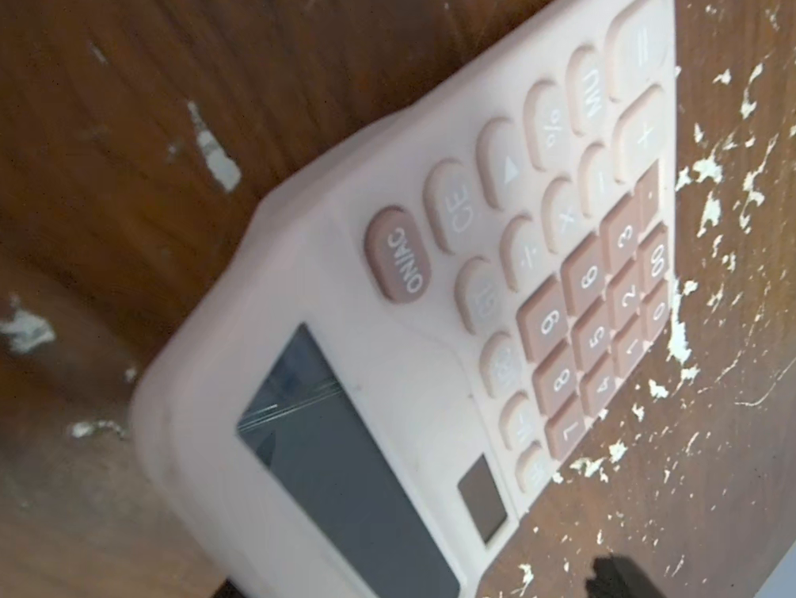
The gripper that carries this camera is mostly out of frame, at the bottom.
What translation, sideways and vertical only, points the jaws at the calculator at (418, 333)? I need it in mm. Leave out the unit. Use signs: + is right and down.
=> [-1, -35]
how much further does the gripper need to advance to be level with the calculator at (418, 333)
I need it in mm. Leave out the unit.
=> 23
